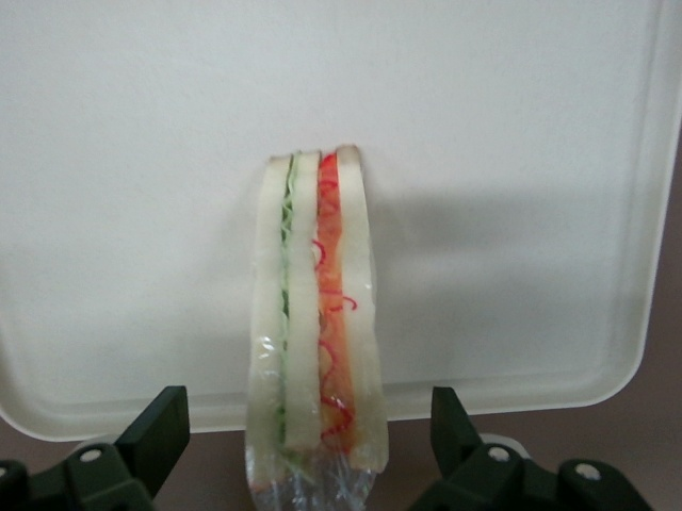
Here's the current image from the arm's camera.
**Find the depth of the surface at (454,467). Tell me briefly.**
117 mm or so.

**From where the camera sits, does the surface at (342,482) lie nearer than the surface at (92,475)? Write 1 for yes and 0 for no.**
0

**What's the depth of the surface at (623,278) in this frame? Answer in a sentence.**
It's roughly 240 mm from the lens.

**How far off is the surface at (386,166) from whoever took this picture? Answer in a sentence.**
The depth is 218 mm.

